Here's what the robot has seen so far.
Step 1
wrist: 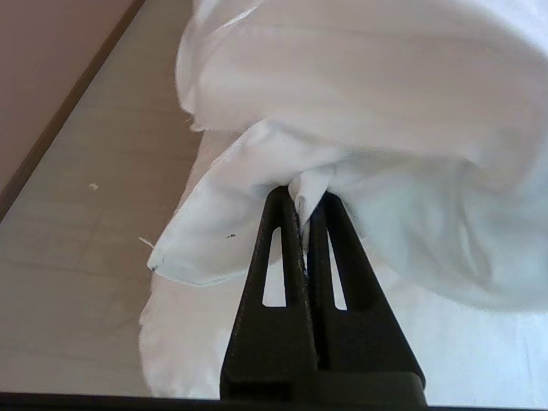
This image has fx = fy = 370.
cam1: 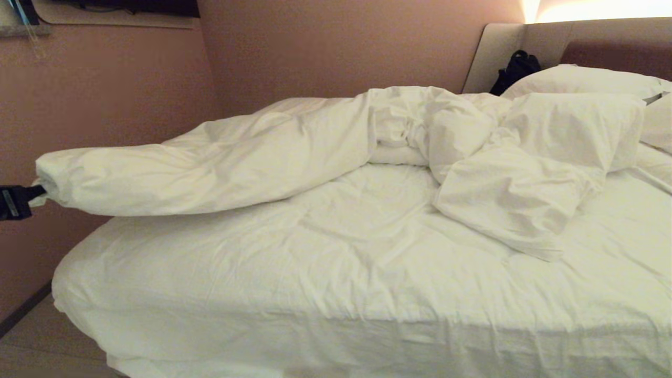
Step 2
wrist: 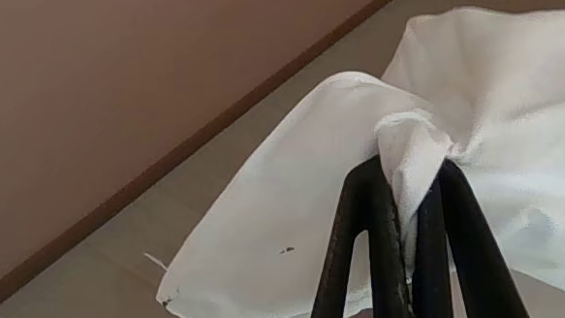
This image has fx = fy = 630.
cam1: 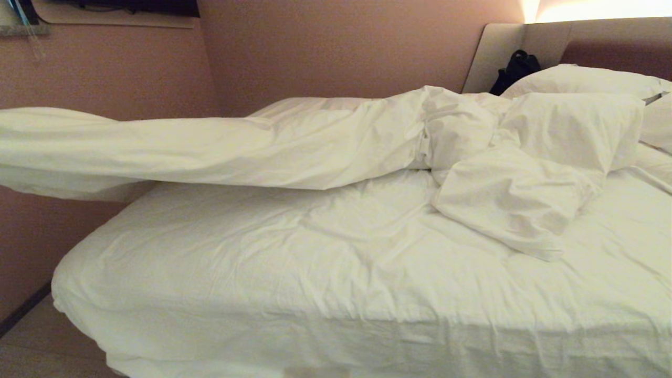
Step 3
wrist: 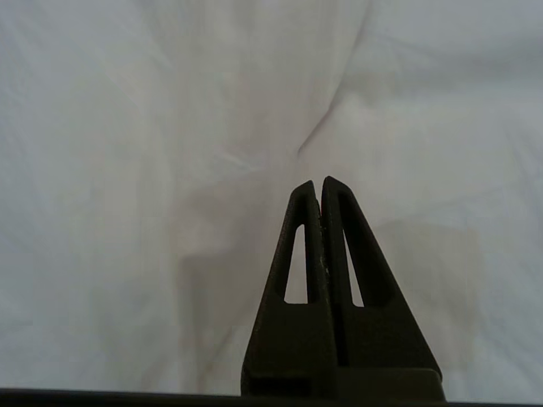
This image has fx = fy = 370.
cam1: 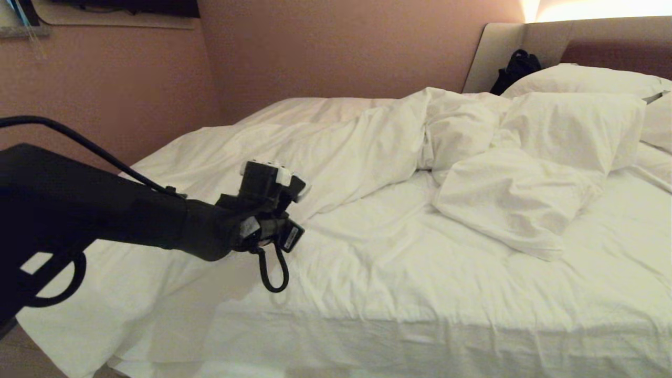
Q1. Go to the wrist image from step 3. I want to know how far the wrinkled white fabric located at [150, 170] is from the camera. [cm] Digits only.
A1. 17.3

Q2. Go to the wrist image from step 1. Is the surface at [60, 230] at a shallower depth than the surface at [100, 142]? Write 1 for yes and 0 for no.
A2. 1

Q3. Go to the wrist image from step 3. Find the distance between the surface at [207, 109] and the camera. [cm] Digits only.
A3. 17.8

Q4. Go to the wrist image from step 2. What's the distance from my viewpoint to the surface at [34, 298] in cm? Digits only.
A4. 114.6

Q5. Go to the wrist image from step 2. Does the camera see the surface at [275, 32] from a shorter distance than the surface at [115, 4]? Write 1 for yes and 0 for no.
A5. 0

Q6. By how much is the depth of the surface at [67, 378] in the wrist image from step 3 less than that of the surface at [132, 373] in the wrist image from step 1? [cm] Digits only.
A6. 58.4

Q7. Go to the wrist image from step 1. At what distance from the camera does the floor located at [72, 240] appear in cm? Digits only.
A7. 93.2

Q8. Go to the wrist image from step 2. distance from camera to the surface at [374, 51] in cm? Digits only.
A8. 175.5

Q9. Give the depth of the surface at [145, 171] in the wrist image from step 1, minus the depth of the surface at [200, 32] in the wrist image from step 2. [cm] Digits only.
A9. -16.8

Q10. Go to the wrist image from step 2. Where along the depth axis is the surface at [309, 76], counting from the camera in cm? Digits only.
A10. 159.9

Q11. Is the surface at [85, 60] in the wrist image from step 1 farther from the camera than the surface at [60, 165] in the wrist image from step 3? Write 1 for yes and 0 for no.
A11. 1

